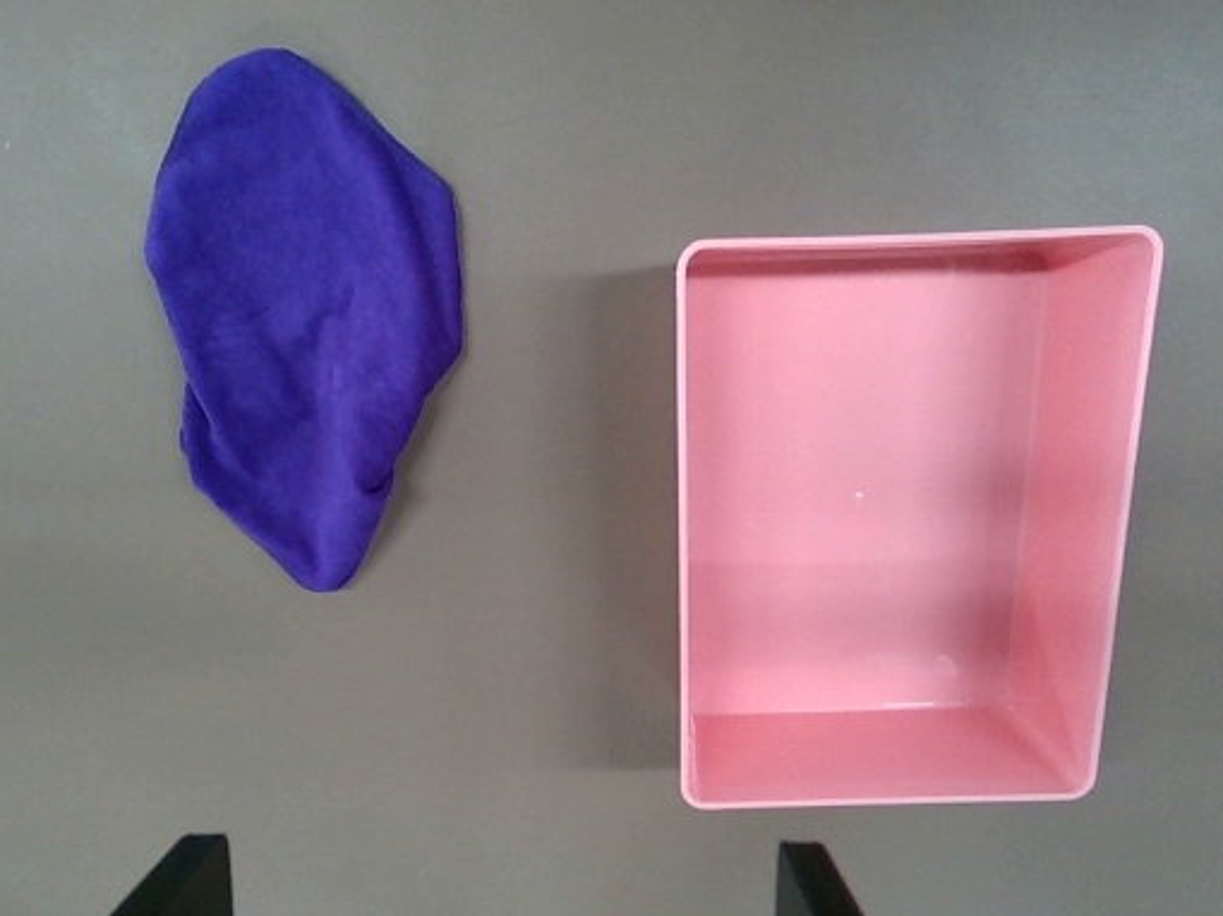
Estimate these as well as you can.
Which side of the pink bin at [912, 408] would you tap to send it toward the middle of the picture, left or right?
Answer: Right.
Moving the pink bin at [912, 408] which way, right or left, would make it less off-centre in the picture?
Answer: Left.
A card covers exactly one half of the image, right or left. Which half must it be if the deep purple cloth at [305, 255] is showing?
Answer: Right.
